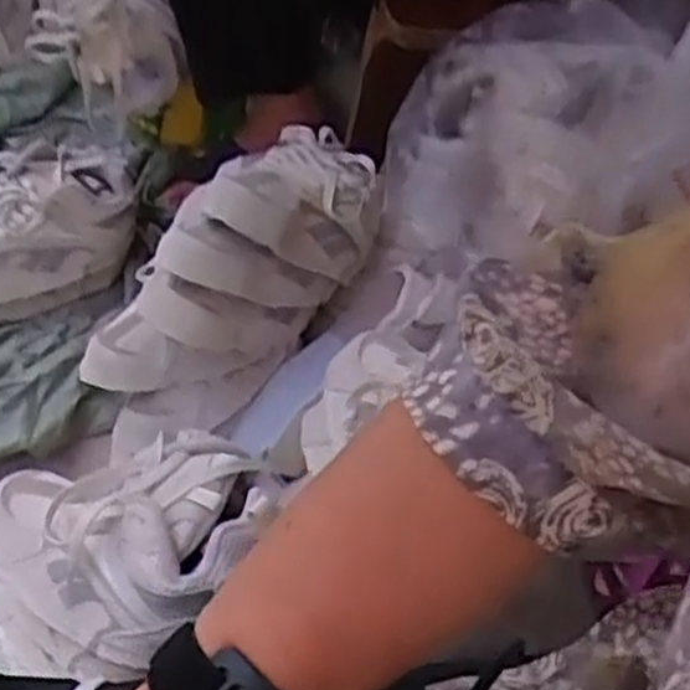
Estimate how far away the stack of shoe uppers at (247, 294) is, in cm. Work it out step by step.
Opposite edges: (369, 158), (111, 463)
Actual size ≈ 36.0 cm
Size in pixels = √((369 − 111)² + (463 − 158)²) = 399 px
Focal length ≈ 980 px
Distance from the camera = focal length × actual size / size in pixels = 980 × 36.0 / 399 = 88.4 cm
